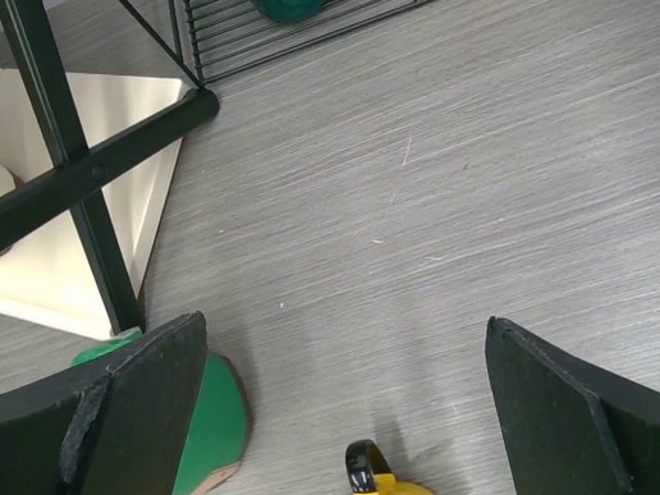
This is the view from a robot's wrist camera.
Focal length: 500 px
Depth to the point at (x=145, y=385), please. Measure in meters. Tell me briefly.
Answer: 0.108 meters, roughly.
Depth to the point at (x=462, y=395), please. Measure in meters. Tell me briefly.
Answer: 0.359 meters, roughly.
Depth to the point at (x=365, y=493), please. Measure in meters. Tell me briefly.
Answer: 0.290 meters, roughly.
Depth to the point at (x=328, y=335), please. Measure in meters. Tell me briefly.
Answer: 0.400 meters, roughly.
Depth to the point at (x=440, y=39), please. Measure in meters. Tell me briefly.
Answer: 0.430 meters, roughly.
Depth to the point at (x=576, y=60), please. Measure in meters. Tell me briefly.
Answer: 0.391 meters, roughly.
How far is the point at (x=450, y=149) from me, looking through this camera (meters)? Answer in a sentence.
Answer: The point at (x=450, y=149) sits about 0.405 meters away.
